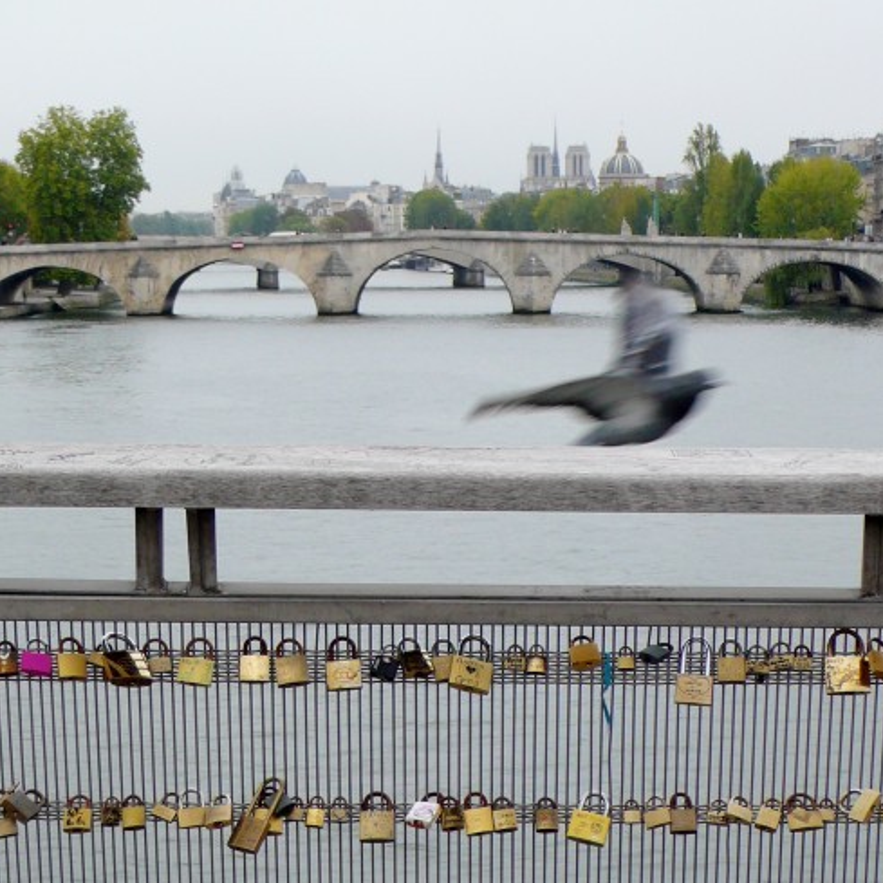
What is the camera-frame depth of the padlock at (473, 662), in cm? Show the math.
Opposite edges: (471, 636), (471, 694)
Actual size across the view ≈ 7.6 cm
Apparent size = 694 - 636 = 58 px
Focal length ≈ 1870 px
Depth = focal length * actual size / apparent size = 1870 * 7.6 / 58 = 245.0 cm
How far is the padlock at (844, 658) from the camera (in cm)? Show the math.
Opposite edges: (847, 629), (847, 695)
Actual size across the view ≈ 8.5 cm
Apparent size = 695 - 629 = 66 px
Depth = focal length * actual size / apparent size = 1870 * 8.5 / 66 = 240.8 cm
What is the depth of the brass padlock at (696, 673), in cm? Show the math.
Opposite edges: (694, 639), (694, 707)
Actual size across the view ≈ 9.0 cm
Apparent size = 707 - 639 = 68 px
Depth = focal length * actual size / apparent size = 1870 * 9.0 / 68 = 247.5 cm
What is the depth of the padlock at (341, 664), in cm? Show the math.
Opposite edges: (343, 636), (343, 692)
Actual size across the view ≈ 7.3 cm
Apparent size = 692 - 636 = 56 px
Depth = focal length * actual size / apparent size = 1870 * 7.3 / 56 = 243.8 cm
